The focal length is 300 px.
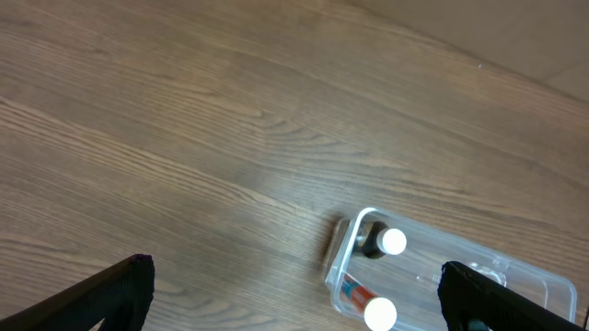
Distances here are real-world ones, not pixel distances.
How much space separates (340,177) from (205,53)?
0.29 meters

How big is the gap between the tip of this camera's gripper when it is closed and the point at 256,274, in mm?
364

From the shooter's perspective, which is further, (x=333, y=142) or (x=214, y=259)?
(x=333, y=142)

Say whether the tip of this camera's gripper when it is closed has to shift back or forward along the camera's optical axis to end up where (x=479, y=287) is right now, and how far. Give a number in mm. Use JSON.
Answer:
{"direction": "back", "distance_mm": 19}

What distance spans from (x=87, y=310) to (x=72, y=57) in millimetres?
518

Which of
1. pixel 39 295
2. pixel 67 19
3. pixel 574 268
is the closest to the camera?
pixel 39 295

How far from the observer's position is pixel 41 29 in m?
0.45

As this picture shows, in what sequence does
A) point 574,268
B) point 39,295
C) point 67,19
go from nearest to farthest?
point 39,295 < point 67,19 < point 574,268

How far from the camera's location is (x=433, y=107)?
1.725 feet

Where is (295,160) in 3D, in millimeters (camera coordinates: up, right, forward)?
(9, 0, 471)

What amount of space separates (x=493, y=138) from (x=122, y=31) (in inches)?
25.68

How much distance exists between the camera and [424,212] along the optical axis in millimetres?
489

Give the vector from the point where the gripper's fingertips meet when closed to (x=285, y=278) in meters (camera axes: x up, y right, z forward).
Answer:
(-0.131, -0.014, 0.343)

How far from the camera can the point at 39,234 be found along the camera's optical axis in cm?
39.9

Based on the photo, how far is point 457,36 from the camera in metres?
0.53

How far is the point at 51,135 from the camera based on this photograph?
1.388ft

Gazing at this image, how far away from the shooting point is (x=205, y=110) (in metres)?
0.46

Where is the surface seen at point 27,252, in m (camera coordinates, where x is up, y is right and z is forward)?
(-0.115, -0.357, 0.393)

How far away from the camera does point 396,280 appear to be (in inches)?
18.18

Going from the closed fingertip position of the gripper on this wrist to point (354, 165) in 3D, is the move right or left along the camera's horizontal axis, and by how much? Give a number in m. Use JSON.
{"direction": "right", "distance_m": 0.096}

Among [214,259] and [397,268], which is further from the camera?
[397,268]

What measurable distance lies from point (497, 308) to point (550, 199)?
0.62m

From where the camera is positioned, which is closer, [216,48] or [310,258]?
[310,258]

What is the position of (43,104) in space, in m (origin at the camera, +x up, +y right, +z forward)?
(0.090, -0.366, 0.429)

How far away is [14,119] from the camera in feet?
1.38

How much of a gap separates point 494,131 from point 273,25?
0.44m

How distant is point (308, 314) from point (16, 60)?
0.57m
